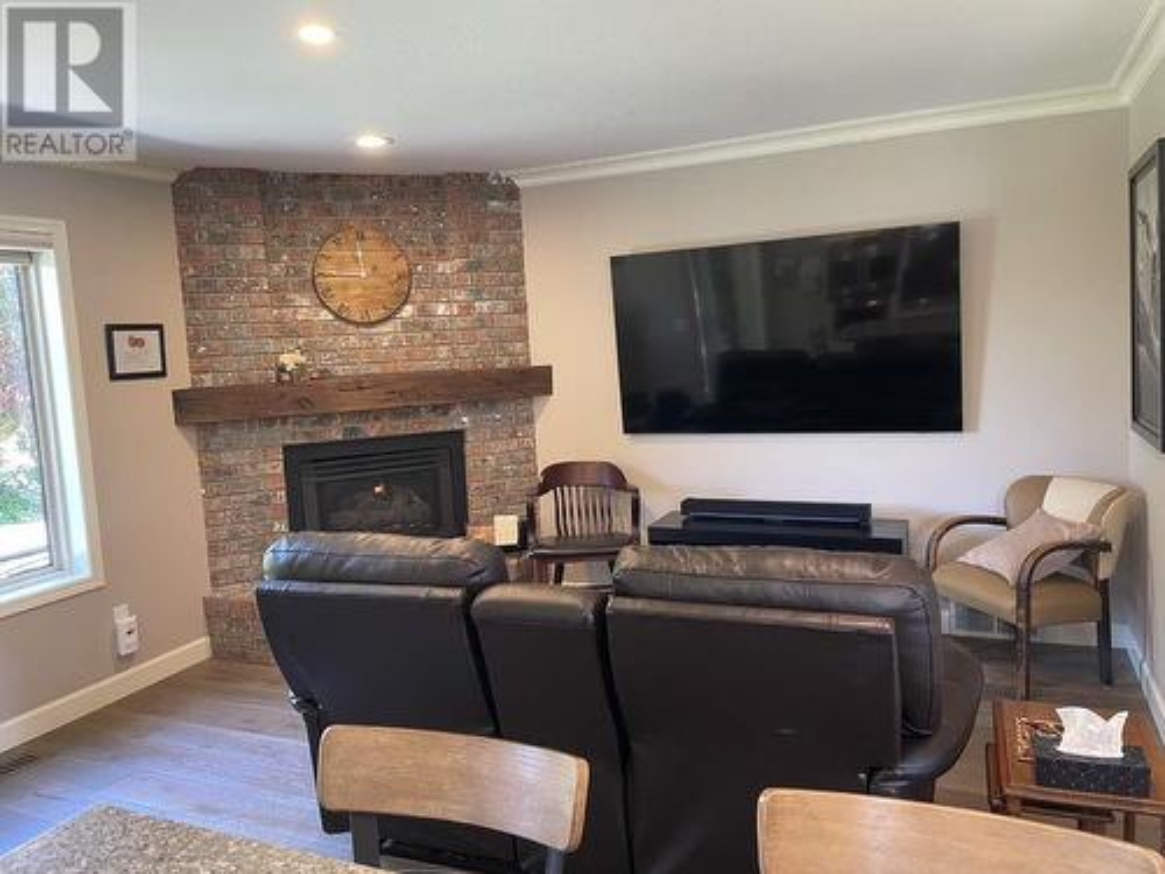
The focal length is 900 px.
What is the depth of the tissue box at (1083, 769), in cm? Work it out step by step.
Endpoints: (1034, 760), (1150, 773)
Actual span: about 25.1 cm
Span in pixels = sqrt((1150 - 1034)^2 + (773 - 760)^2) = 117 px
Distance = focal length * actual span / span in pixels = 900 * 25.1 / 117 = 193.1 cm
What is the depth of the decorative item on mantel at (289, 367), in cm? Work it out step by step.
Endpoints: (291, 348), (291, 381)
Actual span: about 17.6 cm
Span in pixels = 381 - 348 = 33 px
Distance = focal length * actual span / span in pixels = 900 * 17.6 / 33 = 480.0 cm
